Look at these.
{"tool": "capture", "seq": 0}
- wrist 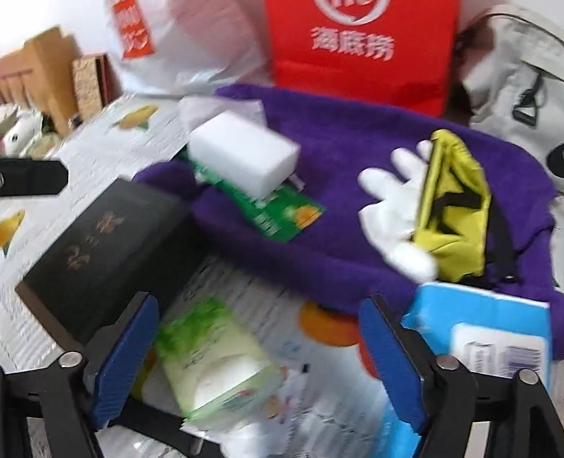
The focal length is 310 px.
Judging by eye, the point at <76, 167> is 13.0 in from the camera.
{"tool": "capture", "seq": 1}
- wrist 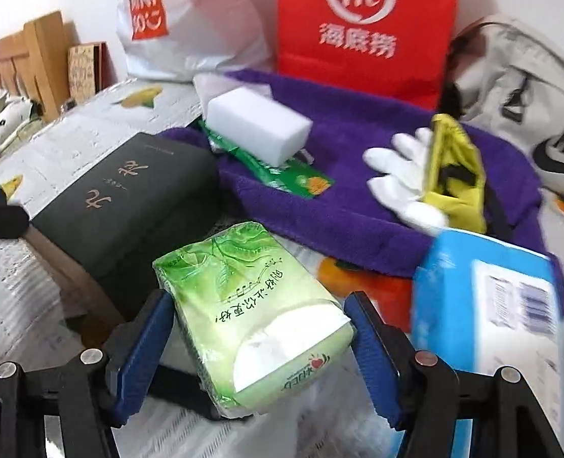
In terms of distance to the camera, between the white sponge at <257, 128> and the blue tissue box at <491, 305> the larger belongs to the white sponge.
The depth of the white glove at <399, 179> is 9.7 in.
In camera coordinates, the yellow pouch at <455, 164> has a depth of 8.8 in.
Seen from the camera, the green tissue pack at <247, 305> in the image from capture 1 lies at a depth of 4.2 in.
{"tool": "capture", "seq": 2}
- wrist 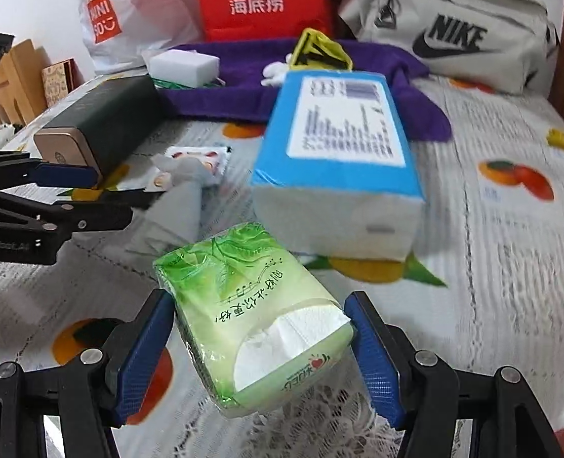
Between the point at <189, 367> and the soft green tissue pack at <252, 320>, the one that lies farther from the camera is the point at <189, 367>.
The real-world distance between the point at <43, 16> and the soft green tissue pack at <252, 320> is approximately 44.1 in.
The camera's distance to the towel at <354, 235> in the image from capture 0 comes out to 9.3 in.
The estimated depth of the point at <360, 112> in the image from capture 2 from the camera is 7.5 in.
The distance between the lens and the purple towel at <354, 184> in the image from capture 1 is 10.5 in.
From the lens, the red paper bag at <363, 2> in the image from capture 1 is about 11.3 in away.
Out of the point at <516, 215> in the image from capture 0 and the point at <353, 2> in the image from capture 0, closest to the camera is the point at <516, 215> in the image from capture 0.
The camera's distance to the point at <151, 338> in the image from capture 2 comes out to 3.5 in.
